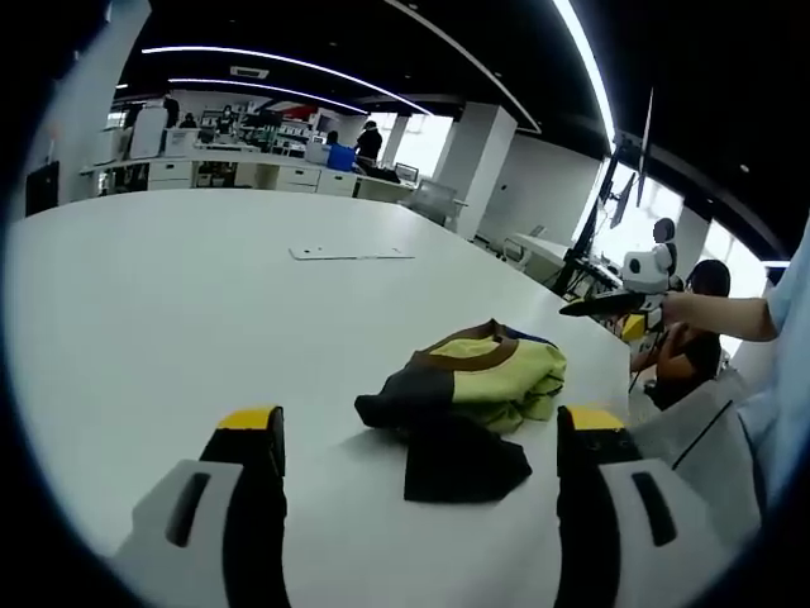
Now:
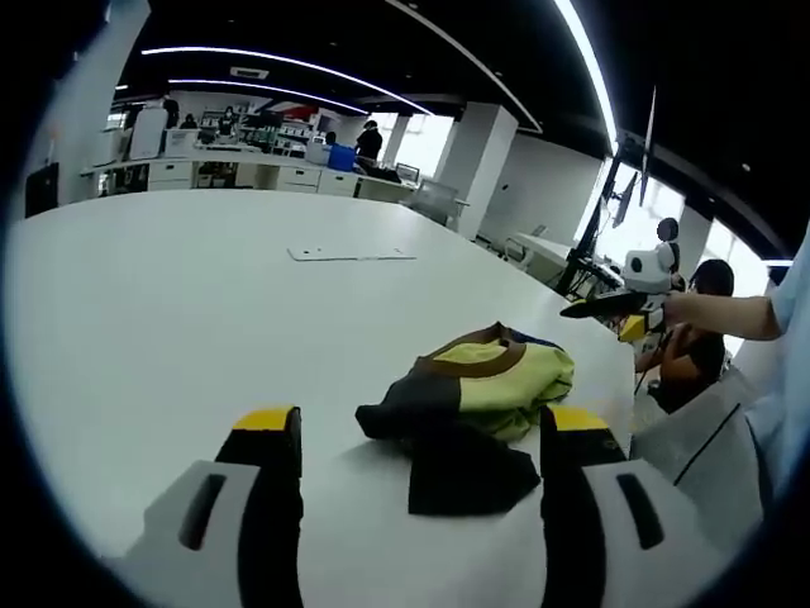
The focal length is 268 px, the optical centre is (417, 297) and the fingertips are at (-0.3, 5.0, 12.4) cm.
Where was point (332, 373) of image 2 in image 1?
[331, 367]
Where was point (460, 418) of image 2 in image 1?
[453, 409]
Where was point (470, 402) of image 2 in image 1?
[463, 393]
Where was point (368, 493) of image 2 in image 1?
[365, 480]
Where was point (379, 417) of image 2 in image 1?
[376, 407]
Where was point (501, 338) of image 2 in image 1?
[495, 335]
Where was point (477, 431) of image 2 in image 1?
[472, 422]
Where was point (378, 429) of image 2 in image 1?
[376, 419]
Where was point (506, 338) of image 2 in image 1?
[500, 335]
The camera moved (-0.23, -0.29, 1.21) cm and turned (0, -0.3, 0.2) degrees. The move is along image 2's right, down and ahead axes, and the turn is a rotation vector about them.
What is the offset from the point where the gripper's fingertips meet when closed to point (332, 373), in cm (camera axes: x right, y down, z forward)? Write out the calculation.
Match in image 1: (331, 367)
Lens distortion: small
Corrected for the turn = (331, 367) rotated by (0, 0.3, -0.2) degrees = (333, 367)
Shift in y = 367 - 373 = -6 px, too small to triangulate
Depth ≈ 24.4 cm
Right of the camera ≈ -8.3 cm
Down from the camera ≈ 7.3 cm
Offset = (right, down, depth) - fingertips = (-8.3, 7.3, 24.4) - (-0.3, 5.0, 12.4) = (-8.0, 2.3, 12.0) cm
Is that point where the fingertips would close? no
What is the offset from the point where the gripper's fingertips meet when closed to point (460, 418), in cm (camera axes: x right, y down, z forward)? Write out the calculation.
Match in image 1: (453, 409)
Lens distortion: small
Corrected for the turn = (453, 409) rotated by (0, 0.3, -0.2) degrees = (455, 409)
Shift in y = 409 - 418 = -9 px, too small to triangulate
Depth ≈ 18.6 cm
Right of the camera ≈ 3.2 cm
Down from the camera ≈ 9.1 cm
Offset = (right, down, depth) - fingertips = (3.2, 9.1, 18.6) - (-0.3, 5.0, 12.4) = (3.5, 4.1, 6.2) cm
Is that point where the fingertips would close? no
